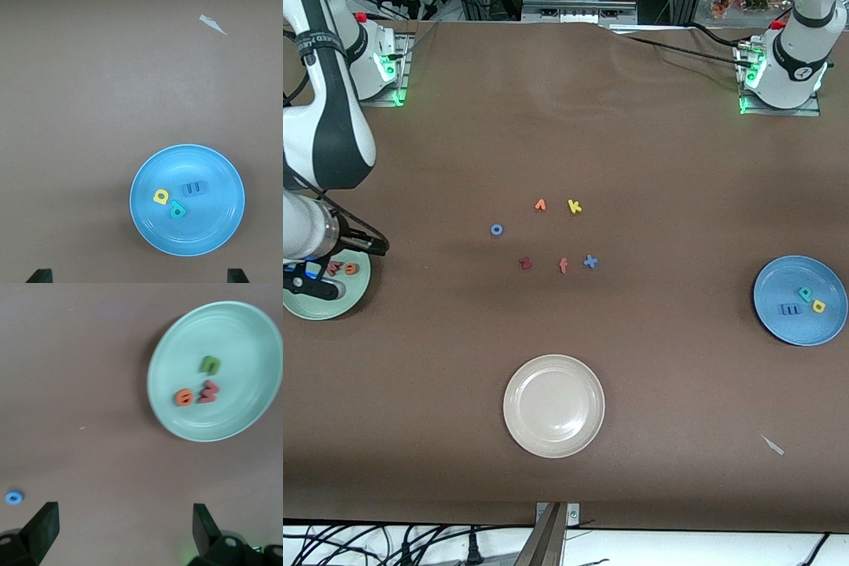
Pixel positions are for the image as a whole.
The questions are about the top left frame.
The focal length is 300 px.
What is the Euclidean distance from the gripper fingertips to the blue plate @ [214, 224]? About 380 millimetres.
